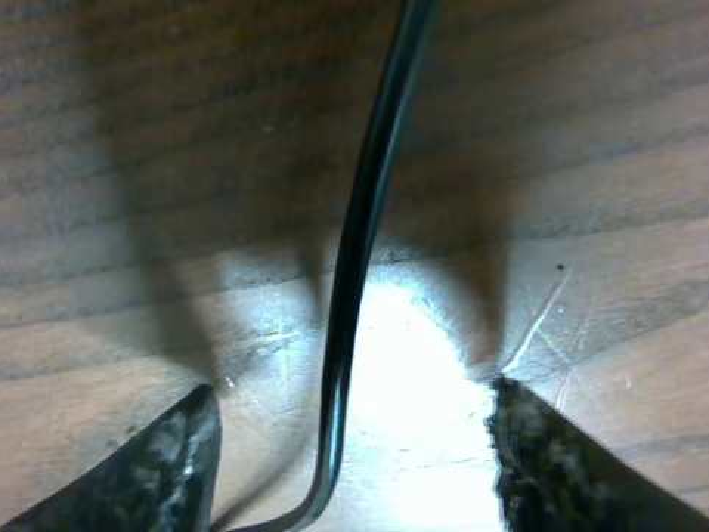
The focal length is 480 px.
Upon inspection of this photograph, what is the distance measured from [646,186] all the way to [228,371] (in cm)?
8.6

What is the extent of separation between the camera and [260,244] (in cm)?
8.5

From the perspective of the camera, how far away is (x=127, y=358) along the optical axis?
0.097m

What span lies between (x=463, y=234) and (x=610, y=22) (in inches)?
1.48

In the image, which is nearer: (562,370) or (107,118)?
(107,118)

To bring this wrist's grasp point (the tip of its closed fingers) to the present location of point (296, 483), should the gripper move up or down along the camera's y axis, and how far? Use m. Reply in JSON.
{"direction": "down", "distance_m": 0.020}

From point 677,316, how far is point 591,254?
1.01 inches

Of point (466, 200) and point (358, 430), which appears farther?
point (358, 430)

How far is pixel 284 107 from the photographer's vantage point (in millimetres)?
73

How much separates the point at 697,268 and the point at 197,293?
9.4 cm

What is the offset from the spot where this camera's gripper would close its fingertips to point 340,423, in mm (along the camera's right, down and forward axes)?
(-2, 0, 9)

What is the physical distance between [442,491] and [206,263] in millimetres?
85

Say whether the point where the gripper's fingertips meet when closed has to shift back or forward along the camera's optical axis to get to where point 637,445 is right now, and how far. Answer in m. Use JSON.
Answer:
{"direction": "forward", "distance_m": 0.021}

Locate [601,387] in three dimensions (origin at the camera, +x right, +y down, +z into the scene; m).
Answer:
(0.054, 0.027, 0.105)

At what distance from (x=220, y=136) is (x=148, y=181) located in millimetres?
15

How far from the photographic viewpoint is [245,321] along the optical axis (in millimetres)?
93

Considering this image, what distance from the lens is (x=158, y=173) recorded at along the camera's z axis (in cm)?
7.7

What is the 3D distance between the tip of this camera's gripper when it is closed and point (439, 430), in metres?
0.027

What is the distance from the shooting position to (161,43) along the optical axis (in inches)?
2.65

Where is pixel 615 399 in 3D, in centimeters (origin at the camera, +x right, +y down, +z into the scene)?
(5.8, 3.0, 10.7)

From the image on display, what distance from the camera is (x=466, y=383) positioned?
104 millimetres

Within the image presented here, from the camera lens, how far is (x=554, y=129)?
0.075m

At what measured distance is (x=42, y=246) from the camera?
8.3 cm

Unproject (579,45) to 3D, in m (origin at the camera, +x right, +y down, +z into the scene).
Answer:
(0.033, -0.032, 0.069)

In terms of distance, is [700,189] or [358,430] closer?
[700,189]
